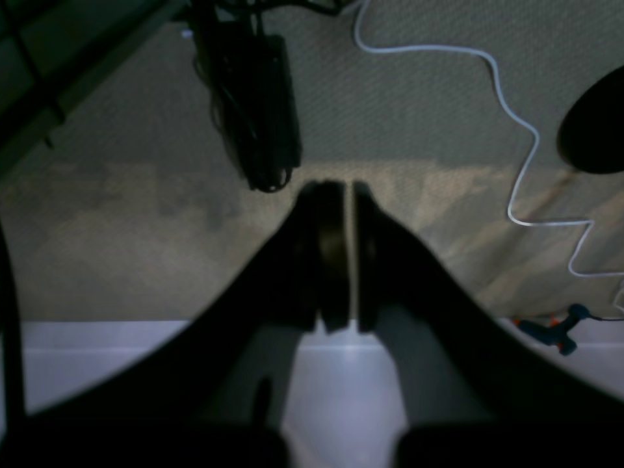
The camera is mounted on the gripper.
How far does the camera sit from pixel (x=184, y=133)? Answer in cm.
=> 67.4
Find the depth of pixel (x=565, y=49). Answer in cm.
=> 52.7
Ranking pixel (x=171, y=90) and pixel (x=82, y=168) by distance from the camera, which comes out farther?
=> pixel (x=82, y=168)
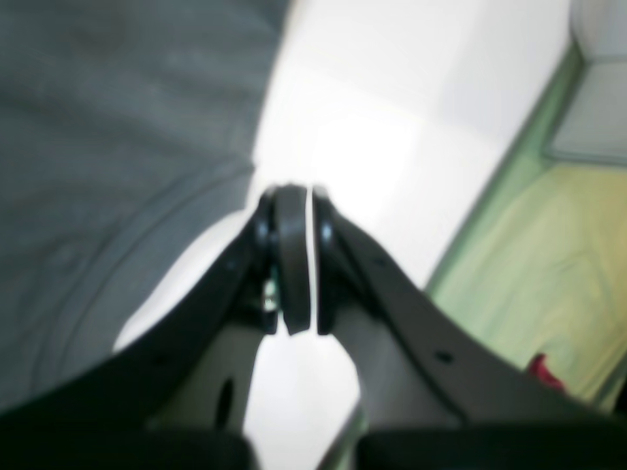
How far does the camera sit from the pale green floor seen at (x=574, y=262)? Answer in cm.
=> 47.2
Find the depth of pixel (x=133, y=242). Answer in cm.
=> 16.1
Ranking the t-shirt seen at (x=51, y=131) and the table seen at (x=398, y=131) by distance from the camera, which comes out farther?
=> table
